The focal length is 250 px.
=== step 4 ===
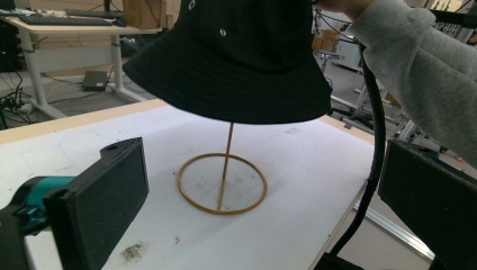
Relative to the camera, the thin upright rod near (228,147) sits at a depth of 405 mm.
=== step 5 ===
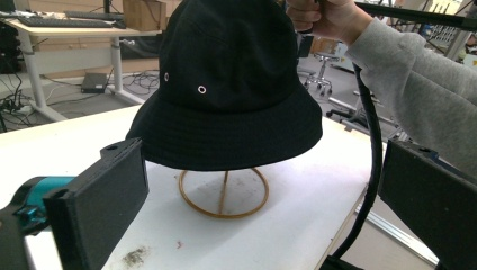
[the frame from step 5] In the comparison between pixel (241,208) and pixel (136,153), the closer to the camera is pixel (136,153).
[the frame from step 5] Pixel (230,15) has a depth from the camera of 265 mm.
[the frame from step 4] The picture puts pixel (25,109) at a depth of 1675 mm.
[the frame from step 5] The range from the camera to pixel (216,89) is 259 mm.
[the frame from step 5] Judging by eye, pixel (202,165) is 234 mm from the camera.
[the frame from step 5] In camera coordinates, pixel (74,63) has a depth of 1850 mm.
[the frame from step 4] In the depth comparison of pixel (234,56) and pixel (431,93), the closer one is pixel (234,56).
